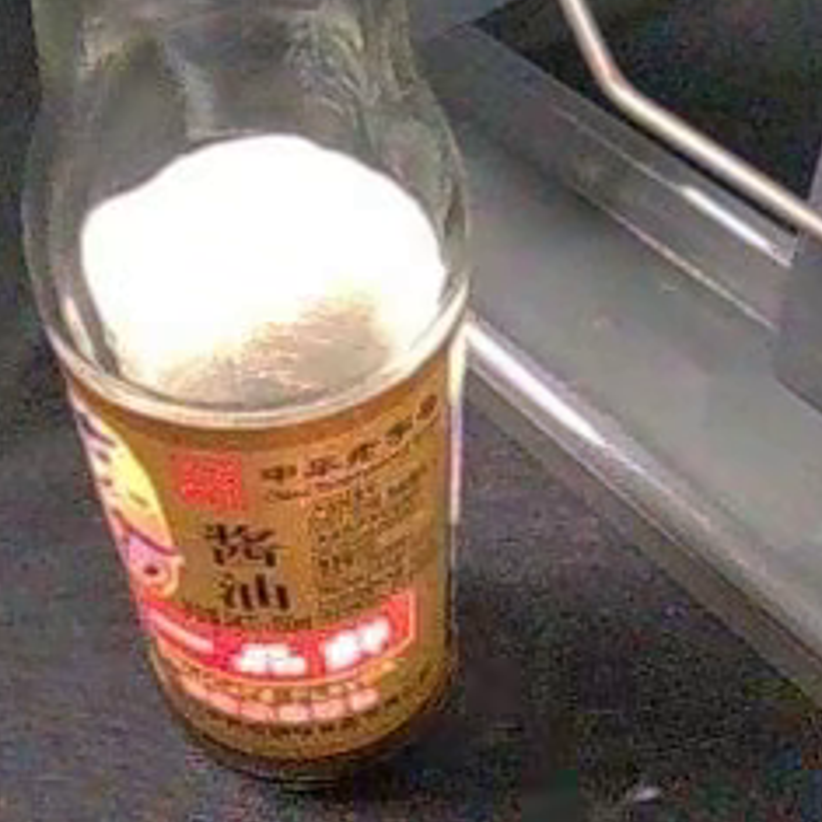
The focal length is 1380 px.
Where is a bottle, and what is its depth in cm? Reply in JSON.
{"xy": [243, 218], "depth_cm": 13.0}
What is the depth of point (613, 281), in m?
0.270
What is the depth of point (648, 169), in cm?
28.4
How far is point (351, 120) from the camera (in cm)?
12.9
